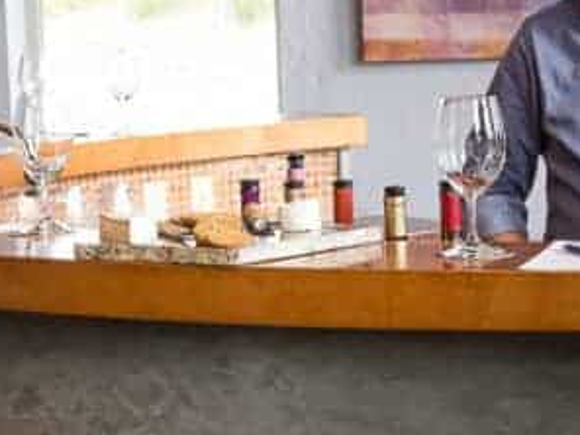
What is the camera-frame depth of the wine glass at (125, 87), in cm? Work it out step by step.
Edges: (124, 42), (124, 132)
Real span parallel to the image plane: about 19.6 cm
Apparent span = 132 - 42 = 90 px
Focal length: about 2050 px
Depth = focal length * real span / apparent span = 2050 * 19.6 / 90 = 446.4 cm
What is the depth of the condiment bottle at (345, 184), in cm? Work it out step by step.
Edges: (342, 149), (344, 230)
Real span parallel to the image plane: about 11.4 cm
Apparent span = sqrt((344 - 342)^2 + (230 - 149)^2) = 81 px
Depth = focal length * real span / apparent span = 2050 * 11.4 / 81 = 288.5 cm
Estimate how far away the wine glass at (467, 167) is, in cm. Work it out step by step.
Edges: (470, 95), (476, 262)
Real span parallel to the image plane: about 21.8 cm
Apparent span = sqrt((476 - 470)^2 + (262 - 95)^2) = 167 px
Depth = focal length * real span / apparent span = 2050 * 21.8 / 167 = 267.6 cm
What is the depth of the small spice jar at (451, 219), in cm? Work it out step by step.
Edges: (447, 180), (449, 250)
Real span parallel to the image plane: about 9.1 cm
Apparent span = sqrt((449 - 447)^2 + (250 - 180)^2) = 70 px
Depth = focal length * real span / apparent span = 2050 * 9.1 / 70 = 266.5 cm
